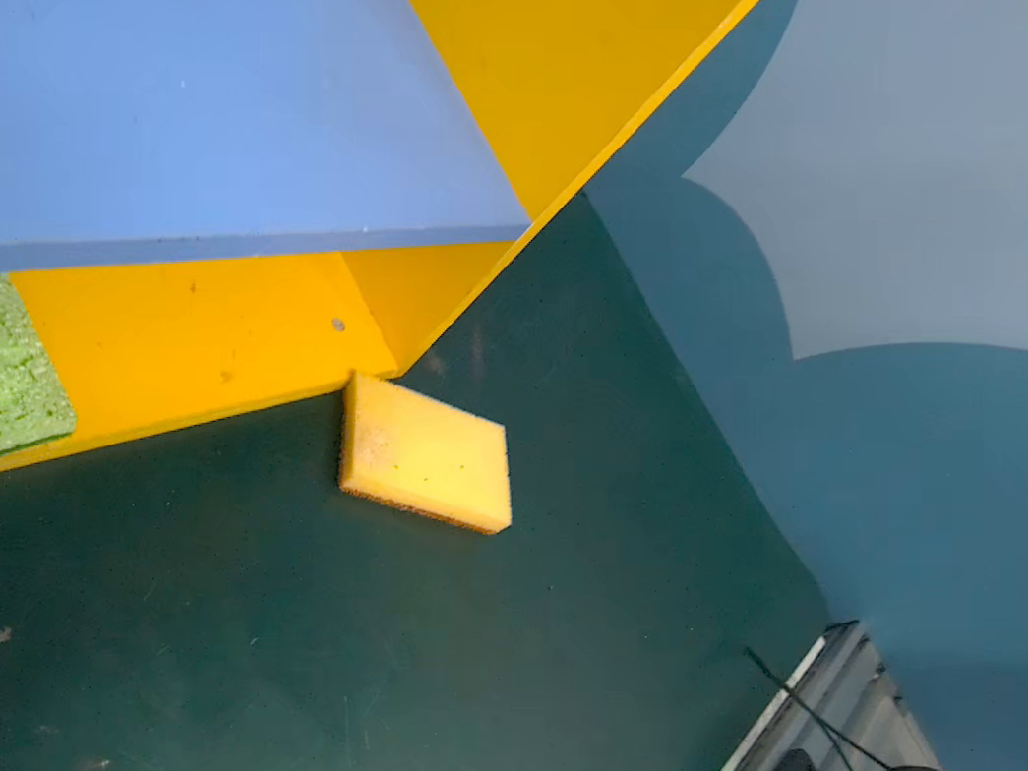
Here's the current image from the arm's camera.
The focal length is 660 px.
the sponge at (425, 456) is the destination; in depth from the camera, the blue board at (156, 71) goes farther
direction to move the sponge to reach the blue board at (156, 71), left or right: left
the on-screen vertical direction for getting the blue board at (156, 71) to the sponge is down
